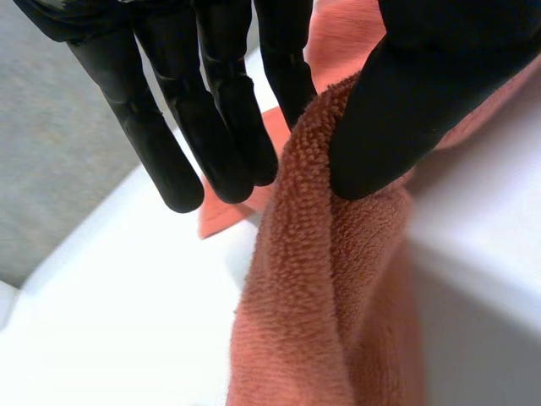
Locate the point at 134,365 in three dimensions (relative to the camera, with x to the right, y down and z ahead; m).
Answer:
(-0.096, 0.112, 0.231)

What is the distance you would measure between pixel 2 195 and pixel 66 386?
46.8cm

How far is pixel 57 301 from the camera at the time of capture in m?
0.427

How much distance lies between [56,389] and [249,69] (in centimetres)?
54.7

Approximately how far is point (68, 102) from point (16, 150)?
122 mm

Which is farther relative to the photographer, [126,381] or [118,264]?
[118,264]

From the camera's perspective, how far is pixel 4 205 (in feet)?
1.933

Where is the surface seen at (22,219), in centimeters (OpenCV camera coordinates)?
(-46.0, 2.5, 60.7)

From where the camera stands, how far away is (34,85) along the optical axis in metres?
0.558

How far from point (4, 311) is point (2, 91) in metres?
0.363

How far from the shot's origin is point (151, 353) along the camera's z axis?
230 mm

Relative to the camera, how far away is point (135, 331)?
259 millimetres

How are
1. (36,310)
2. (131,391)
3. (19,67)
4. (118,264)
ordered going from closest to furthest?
1. (131,391)
2. (118,264)
3. (36,310)
4. (19,67)

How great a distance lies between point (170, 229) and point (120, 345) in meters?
0.122

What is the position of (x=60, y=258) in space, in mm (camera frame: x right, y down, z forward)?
(-364, 91, 569)

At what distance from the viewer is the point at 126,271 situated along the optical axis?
0.348m

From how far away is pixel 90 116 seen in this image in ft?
1.999

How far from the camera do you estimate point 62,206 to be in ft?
2.070

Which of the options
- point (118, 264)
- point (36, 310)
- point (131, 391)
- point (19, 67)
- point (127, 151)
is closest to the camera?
point (131, 391)

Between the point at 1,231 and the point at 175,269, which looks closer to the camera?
the point at 175,269

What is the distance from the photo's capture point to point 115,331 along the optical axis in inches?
10.99

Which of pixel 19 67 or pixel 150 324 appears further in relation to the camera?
pixel 19 67

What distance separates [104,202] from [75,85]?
21.7cm
